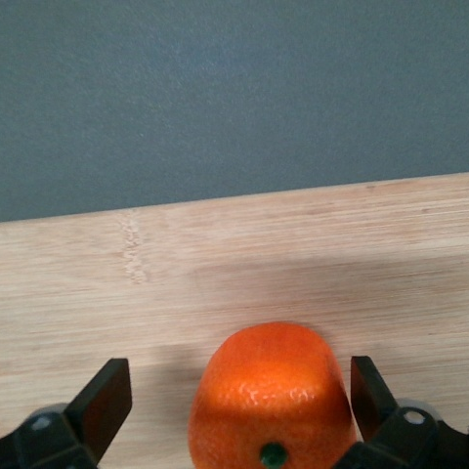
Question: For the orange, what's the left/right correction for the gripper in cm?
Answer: Close to 1.2cm right.

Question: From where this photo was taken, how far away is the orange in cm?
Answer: It's 12.8cm away.

